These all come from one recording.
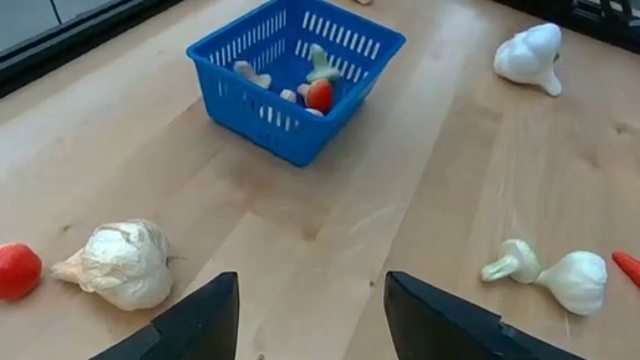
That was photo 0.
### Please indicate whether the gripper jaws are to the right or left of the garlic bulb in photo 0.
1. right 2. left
2. left

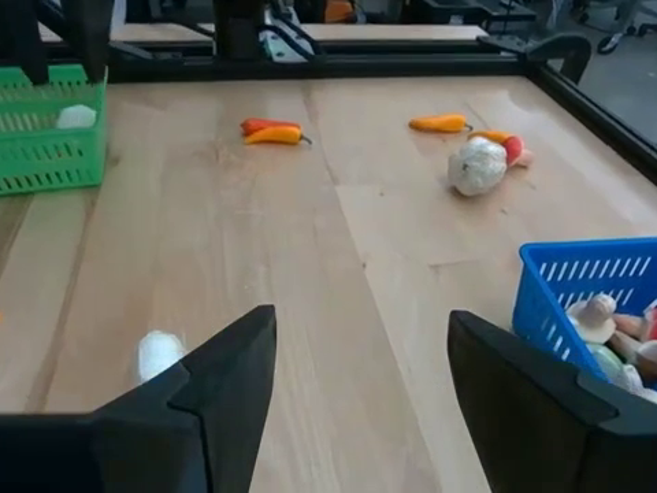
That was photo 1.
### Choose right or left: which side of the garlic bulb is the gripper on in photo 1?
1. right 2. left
2. left

